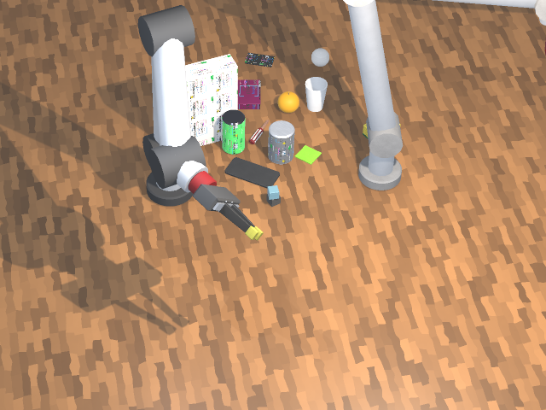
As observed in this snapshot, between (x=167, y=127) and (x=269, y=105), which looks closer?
(x=167, y=127)

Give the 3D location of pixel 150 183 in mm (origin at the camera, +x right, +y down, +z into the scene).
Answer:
(-343, -61, 3813)

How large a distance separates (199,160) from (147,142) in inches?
15.88

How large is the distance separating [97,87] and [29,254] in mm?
696

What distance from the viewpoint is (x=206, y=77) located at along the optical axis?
3.796m

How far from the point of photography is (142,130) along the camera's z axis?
13.175ft

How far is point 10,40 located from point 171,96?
1133 millimetres

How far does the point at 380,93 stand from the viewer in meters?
3.633

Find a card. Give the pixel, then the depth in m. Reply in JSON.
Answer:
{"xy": [259, 60], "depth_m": 4.250}

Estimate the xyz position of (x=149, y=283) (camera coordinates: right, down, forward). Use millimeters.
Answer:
(-326, 206, 3602)

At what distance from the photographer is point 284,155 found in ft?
12.794

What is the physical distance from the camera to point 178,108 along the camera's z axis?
3.350 metres

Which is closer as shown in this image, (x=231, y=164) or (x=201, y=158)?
(x=201, y=158)

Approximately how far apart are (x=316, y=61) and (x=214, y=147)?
0.471 m

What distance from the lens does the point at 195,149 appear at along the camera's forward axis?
131.26 inches

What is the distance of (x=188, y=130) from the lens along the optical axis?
11.019 ft

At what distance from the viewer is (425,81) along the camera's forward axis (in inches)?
165.26

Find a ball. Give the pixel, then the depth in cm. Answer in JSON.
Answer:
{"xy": [320, 57], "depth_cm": 419.5}

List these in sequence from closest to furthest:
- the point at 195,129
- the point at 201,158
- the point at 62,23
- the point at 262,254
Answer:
1. the point at 201,158
2. the point at 262,254
3. the point at 195,129
4. the point at 62,23
